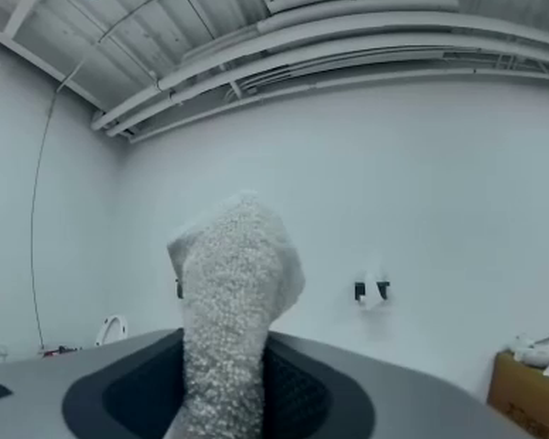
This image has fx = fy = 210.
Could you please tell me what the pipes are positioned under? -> The pipes run under the ceiling.
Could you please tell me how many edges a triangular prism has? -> Nine edges
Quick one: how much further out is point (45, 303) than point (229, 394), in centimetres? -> 94cm
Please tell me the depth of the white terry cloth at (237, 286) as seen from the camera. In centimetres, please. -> 9cm
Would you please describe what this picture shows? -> A fuzzy white cloth-like item is seen close up in front of a plain pale wall, with pipes running overhead and a brown box at the right edge.
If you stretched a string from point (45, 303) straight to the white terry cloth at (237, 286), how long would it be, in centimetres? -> 209cm
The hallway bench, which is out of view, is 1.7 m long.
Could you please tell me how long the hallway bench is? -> The hallway bench is 1.7 m long.
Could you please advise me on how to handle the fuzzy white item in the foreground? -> Grip it gently but securely, and avoid pulling hard on its looped or fuzzy texture.
